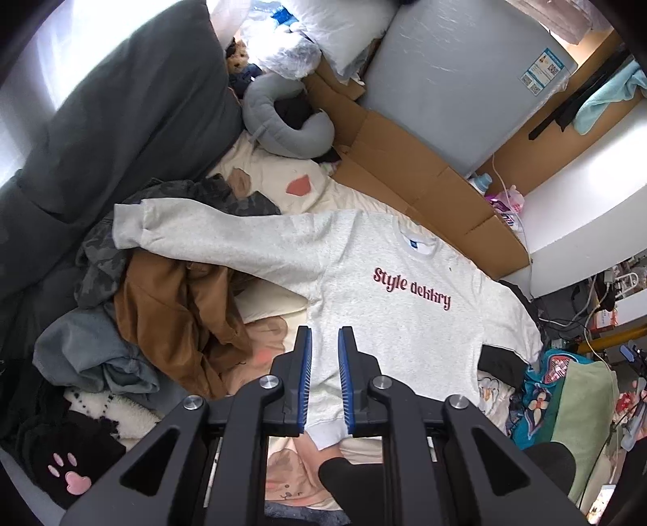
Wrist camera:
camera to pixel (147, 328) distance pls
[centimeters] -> 34.2
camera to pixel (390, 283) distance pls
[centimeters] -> 65.0
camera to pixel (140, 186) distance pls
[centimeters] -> 40.5
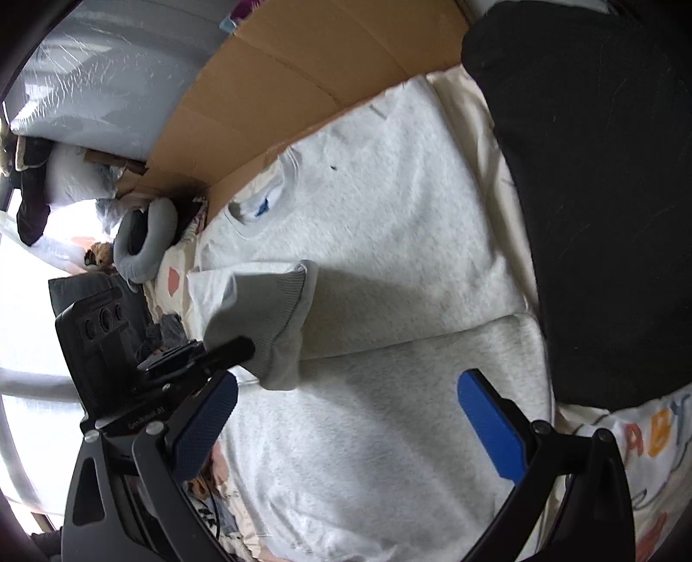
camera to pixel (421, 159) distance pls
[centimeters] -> 22.5
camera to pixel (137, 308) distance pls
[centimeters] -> 66.7
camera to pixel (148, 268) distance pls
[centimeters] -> 60.4
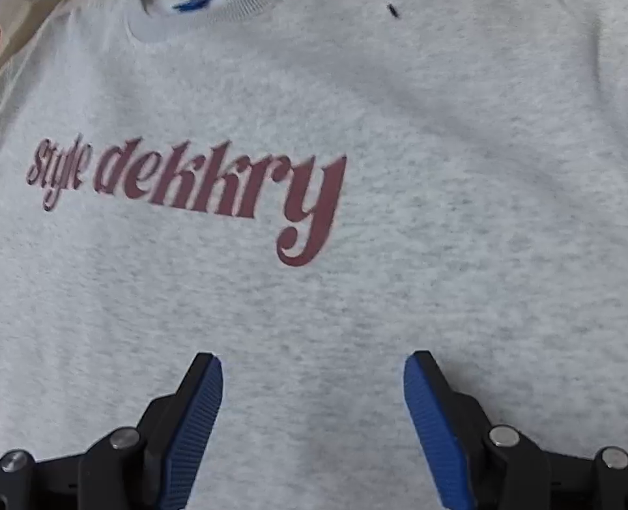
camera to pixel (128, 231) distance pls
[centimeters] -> 19.3
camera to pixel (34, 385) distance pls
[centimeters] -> 19.7
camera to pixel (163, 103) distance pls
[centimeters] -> 21.2
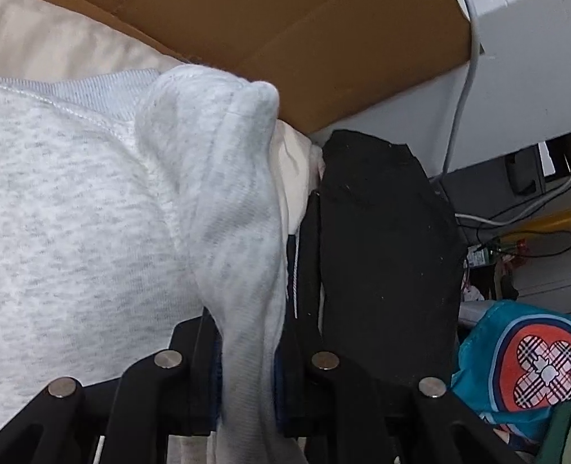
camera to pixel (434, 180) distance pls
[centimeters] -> 38.5
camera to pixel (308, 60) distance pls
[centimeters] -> 25.5
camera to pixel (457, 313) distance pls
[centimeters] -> 40.0
